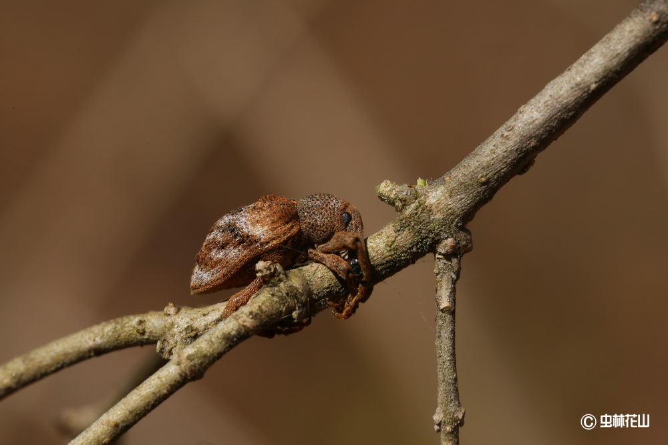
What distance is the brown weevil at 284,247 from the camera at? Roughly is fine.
Close to 4 centimetres.
